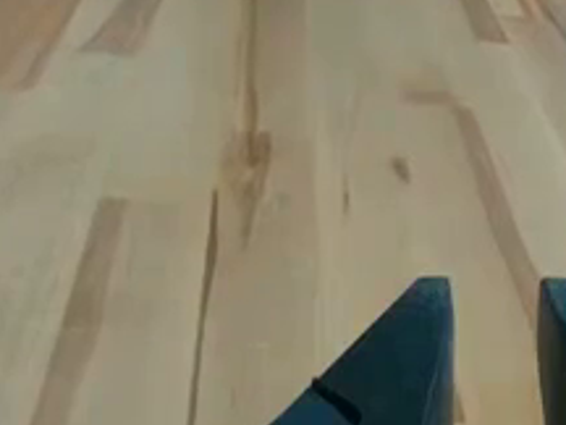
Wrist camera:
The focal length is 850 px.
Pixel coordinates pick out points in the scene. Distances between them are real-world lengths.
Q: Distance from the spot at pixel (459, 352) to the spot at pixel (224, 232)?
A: Estimated: 10.5 centimeters.
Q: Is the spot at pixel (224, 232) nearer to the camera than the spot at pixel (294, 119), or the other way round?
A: The spot at pixel (224, 232) is in front.
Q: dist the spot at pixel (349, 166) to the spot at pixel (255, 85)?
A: My estimate is 8.4 centimeters.
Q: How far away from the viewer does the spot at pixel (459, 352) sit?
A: That's 29.9 centimeters.
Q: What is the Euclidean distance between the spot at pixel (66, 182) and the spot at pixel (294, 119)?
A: My estimate is 11.6 centimeters.
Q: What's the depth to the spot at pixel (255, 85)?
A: Approximately 45.0 centimeters.
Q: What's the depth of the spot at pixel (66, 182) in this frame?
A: 36.2 centimeters, roughly.
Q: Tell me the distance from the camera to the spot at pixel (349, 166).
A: Close to 39.4 centimeters.
